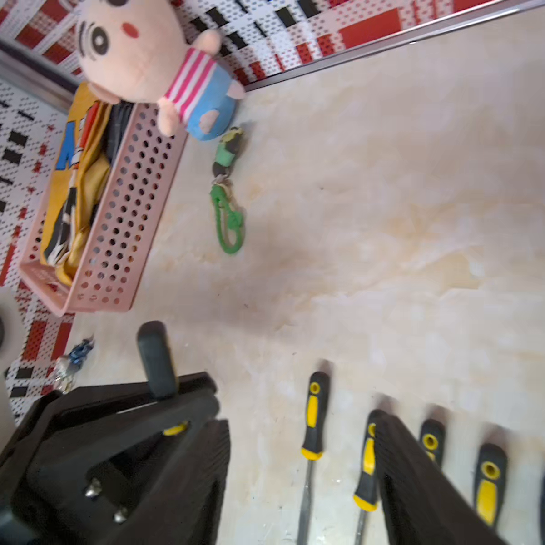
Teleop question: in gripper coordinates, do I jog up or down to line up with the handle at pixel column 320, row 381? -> down
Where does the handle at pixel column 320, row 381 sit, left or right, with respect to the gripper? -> right
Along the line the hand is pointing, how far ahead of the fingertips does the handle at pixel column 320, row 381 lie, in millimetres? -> 120 millimetres
